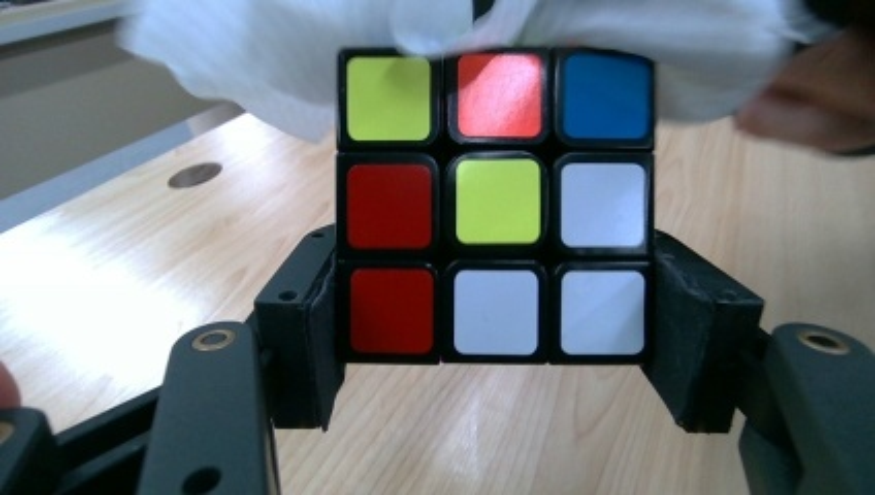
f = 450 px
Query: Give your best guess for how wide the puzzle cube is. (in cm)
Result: About 5.8 centimeters
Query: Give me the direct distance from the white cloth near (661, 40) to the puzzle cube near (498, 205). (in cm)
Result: About 4.0 centimeters
